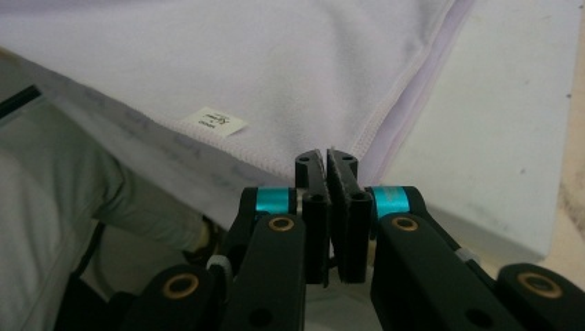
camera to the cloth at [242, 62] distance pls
approx. 21.0cm
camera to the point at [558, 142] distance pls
approx. 16.9cm
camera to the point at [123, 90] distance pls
approx. 18.5cm
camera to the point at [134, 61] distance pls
approx. 21.1cm
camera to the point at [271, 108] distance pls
approx. 17.8cm
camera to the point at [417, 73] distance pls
approx. 20.4cm
